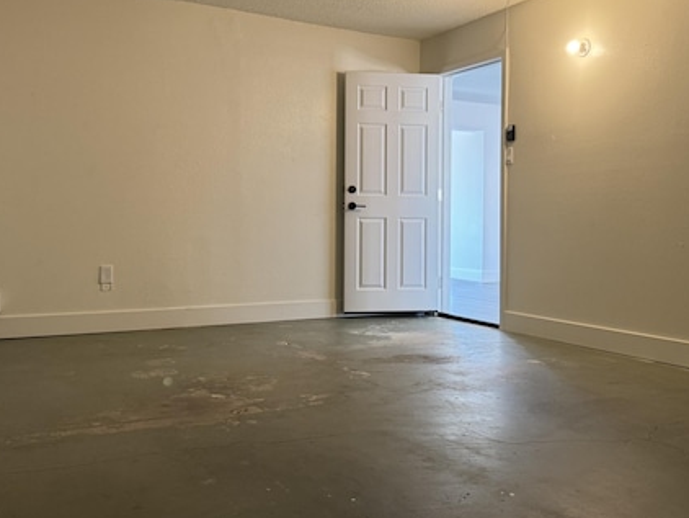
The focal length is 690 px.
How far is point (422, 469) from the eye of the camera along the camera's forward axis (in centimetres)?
228

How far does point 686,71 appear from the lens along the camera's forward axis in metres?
3.84

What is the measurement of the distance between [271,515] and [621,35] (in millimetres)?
3683

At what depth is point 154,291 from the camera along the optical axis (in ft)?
17.2

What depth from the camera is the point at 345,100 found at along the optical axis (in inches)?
229

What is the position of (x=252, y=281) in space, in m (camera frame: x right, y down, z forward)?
(-0.74, 0.18, 5.62)

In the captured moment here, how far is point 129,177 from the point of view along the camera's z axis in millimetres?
5106

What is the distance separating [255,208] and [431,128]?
1.68 meters

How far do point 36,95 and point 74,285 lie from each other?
1.34m

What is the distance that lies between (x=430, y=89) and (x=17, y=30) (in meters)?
3.21

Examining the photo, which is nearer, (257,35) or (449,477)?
(449,477)

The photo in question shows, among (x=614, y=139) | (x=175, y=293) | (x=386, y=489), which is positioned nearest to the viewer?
(x=386, y=489)

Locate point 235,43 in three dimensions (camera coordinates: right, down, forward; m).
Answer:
(-0.87, -1.72, 5.43)

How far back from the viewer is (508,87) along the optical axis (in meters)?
5.15

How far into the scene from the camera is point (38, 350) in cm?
434

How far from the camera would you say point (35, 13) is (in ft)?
15.5

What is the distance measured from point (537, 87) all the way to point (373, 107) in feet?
4.85

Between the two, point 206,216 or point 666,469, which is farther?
point 206,216

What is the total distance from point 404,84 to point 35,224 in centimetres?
310

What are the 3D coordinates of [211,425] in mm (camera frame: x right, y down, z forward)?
(-517, 646, 2756)

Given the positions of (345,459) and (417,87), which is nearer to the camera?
(345,459)

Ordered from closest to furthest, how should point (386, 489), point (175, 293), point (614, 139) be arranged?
1. point (386, 489)
2. point (614, 139)
3. point (175, 293)

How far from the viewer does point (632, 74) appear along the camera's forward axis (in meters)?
4.17
